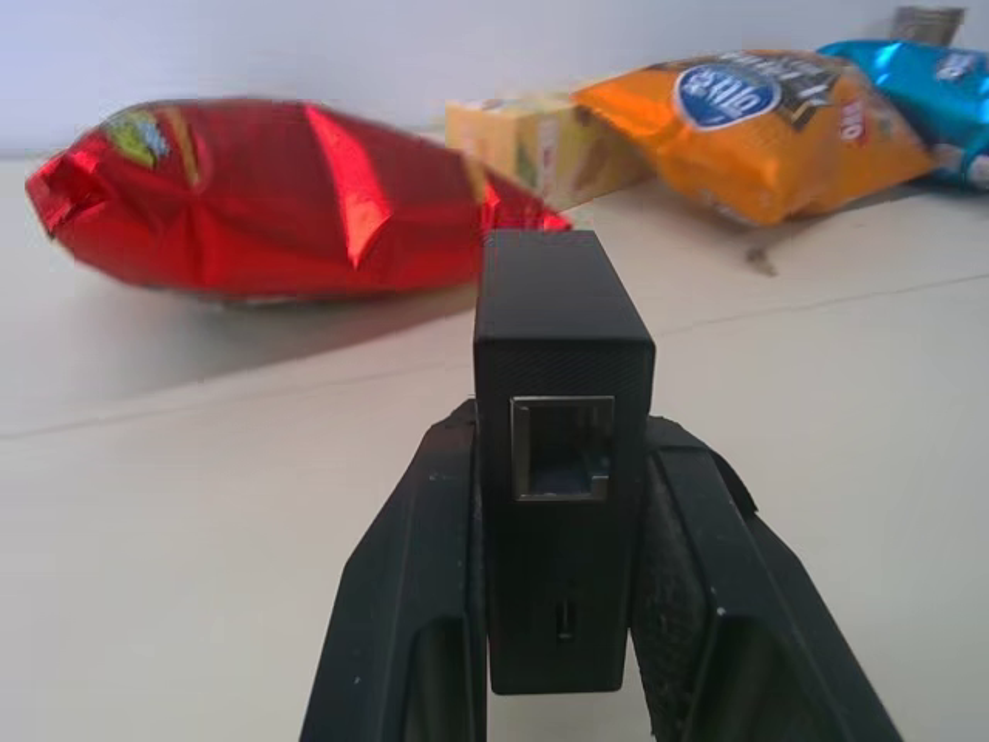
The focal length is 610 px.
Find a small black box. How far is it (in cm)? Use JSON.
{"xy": [564, 351], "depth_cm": 6.6}
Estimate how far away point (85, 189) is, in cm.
16.8
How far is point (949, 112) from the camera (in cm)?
37.3
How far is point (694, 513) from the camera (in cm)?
6.6
